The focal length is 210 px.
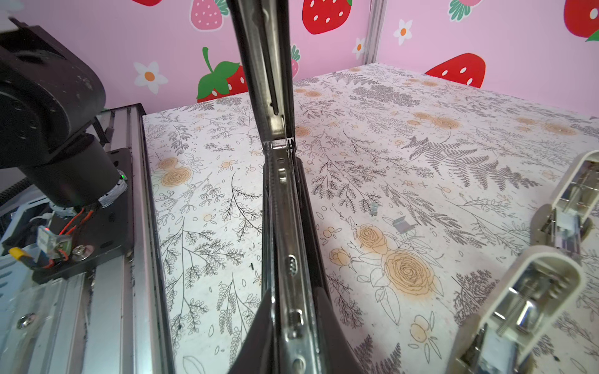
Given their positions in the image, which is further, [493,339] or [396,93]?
[396,93]

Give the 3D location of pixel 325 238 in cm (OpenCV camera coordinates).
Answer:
(2.9, 5.3, 20.7)

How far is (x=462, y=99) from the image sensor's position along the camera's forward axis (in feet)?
1.51

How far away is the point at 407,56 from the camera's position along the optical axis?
2.171ft

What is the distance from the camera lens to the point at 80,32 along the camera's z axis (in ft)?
1.27

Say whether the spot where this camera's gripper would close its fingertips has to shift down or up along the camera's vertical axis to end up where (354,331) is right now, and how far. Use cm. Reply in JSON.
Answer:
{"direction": "down", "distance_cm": 5.0}

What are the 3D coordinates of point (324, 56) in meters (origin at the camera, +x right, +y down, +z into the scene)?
(0.094, -0.379, 0.679)

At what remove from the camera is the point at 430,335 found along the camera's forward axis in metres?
0.15

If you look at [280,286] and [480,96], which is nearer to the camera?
[280,286]

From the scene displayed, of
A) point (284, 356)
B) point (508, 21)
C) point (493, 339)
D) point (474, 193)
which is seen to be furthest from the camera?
point (508, 21)

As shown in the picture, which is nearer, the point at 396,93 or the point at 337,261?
the point at 337,261

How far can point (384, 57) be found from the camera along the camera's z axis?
729 millimetres

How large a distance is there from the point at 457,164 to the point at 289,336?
323 mm

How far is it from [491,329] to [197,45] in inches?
24.71

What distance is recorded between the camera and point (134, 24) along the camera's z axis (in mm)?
417

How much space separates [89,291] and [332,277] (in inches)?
8.05

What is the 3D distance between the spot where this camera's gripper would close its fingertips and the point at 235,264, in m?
0.11

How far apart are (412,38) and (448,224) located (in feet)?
2.11

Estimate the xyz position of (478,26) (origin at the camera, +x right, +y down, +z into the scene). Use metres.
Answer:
(0.439, -0.348, 0.503)

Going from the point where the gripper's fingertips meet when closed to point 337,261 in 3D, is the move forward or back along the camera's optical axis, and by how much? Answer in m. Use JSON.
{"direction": "forward", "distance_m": 0.095}

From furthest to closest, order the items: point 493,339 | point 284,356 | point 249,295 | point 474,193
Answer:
point 474,193 → point 249,295 → point 493,339 → point 284,356

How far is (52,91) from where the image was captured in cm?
16.8

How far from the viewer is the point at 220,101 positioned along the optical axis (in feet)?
1.62

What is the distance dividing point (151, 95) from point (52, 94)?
37.2 cm

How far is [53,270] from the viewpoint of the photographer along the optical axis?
0.18 m

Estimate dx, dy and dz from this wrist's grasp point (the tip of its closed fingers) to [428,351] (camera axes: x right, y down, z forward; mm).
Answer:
(89, 56, 46)

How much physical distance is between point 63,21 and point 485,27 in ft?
2.85
